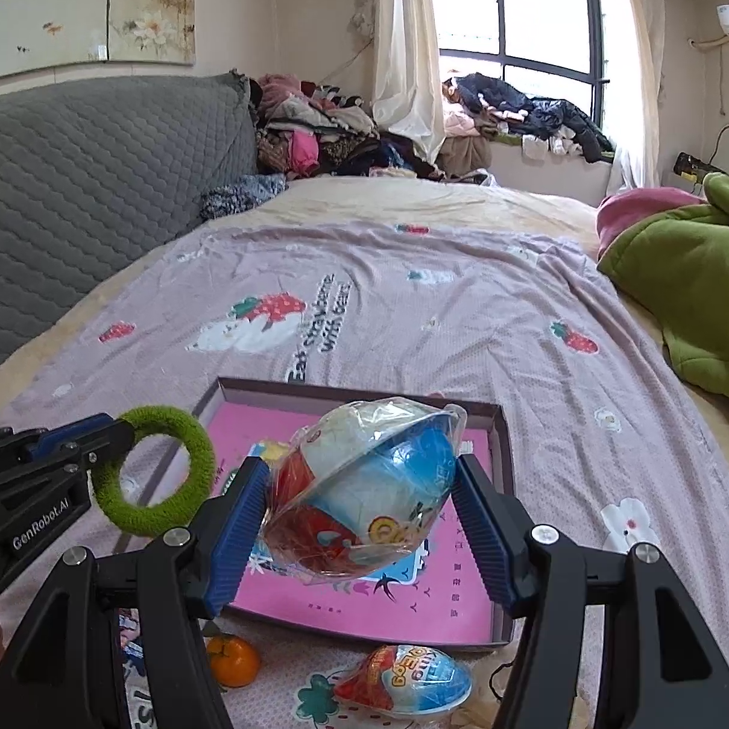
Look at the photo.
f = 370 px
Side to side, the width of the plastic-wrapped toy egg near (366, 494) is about 5cm.
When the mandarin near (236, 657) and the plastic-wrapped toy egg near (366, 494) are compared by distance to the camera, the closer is the plastic-wrapped toy egg.
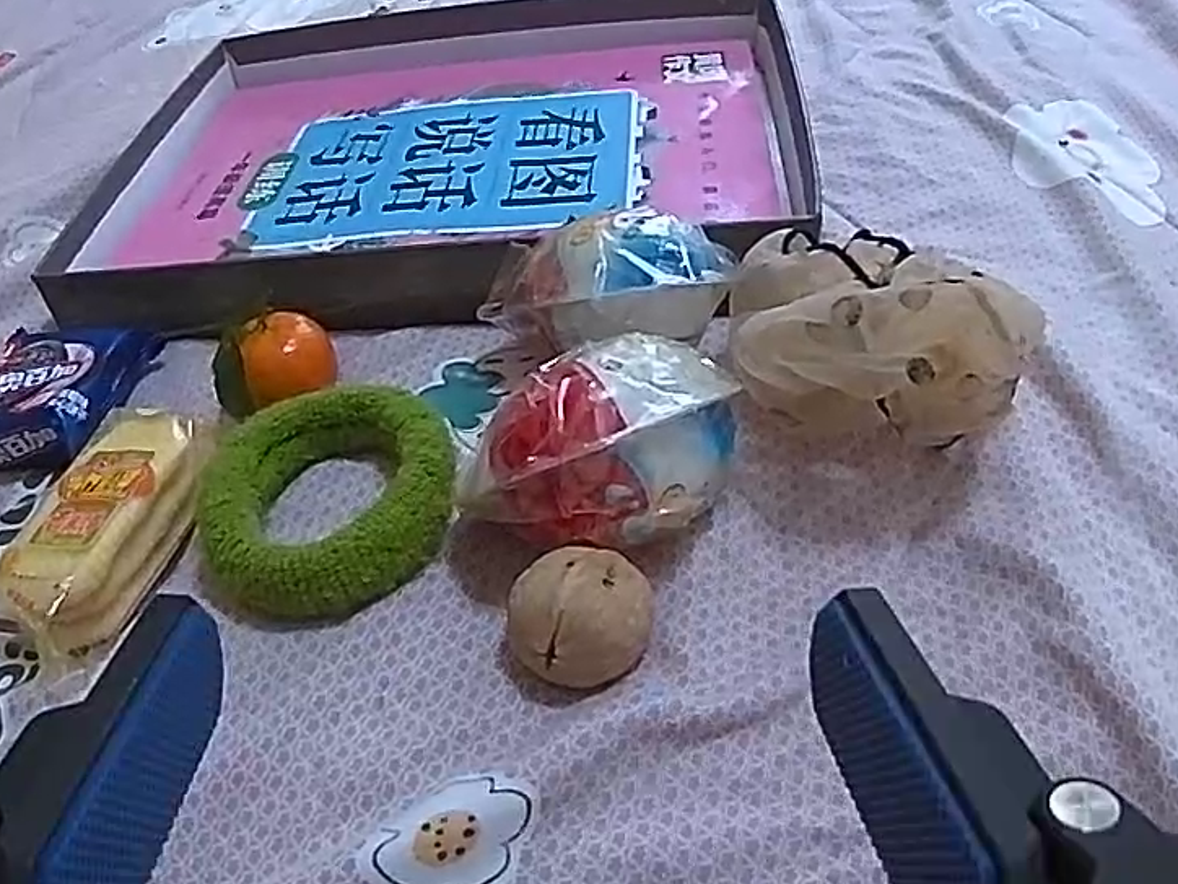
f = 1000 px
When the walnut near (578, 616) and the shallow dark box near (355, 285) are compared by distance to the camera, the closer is the walnut.
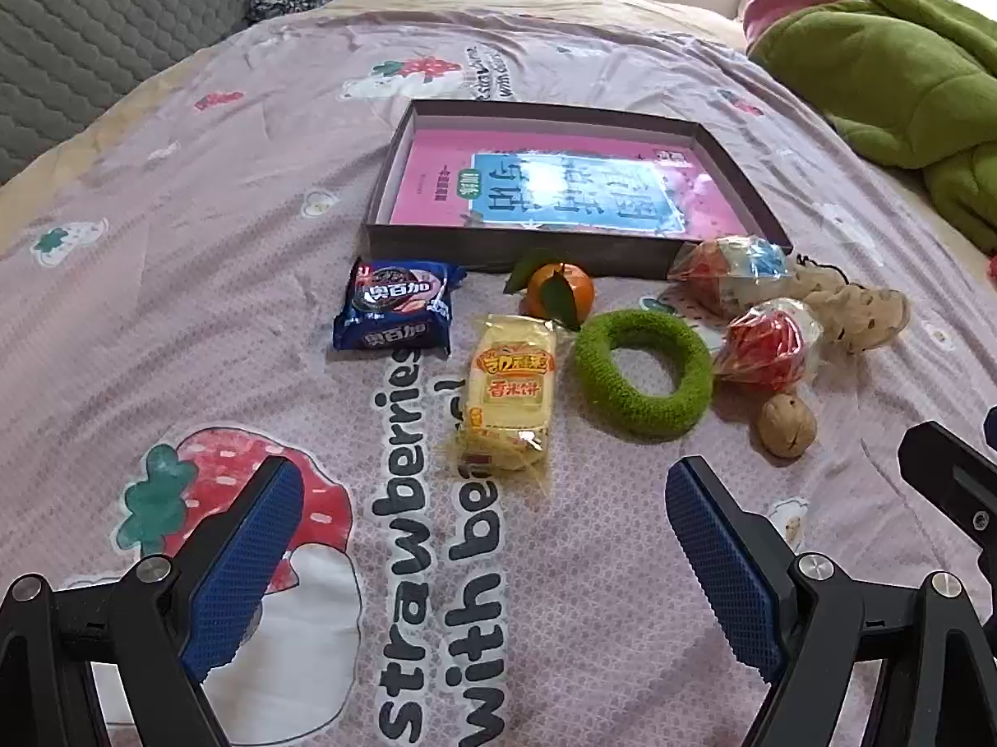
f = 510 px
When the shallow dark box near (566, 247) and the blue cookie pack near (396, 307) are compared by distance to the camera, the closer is the blue cookie pack.
